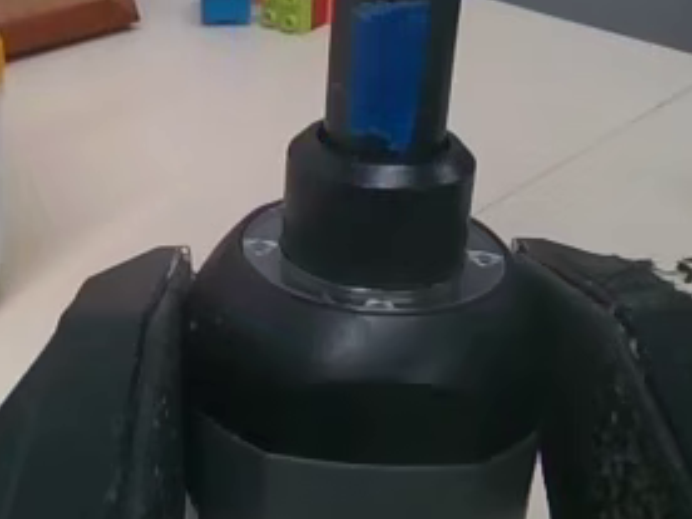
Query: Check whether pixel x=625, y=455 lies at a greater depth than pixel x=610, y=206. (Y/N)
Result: N.
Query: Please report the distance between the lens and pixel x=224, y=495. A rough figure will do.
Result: 3 in.
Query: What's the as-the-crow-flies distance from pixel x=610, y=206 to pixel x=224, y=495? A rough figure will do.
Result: 15 in.
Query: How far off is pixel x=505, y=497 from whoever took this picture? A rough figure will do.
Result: 4 in.
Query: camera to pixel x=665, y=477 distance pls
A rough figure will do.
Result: 3 in.
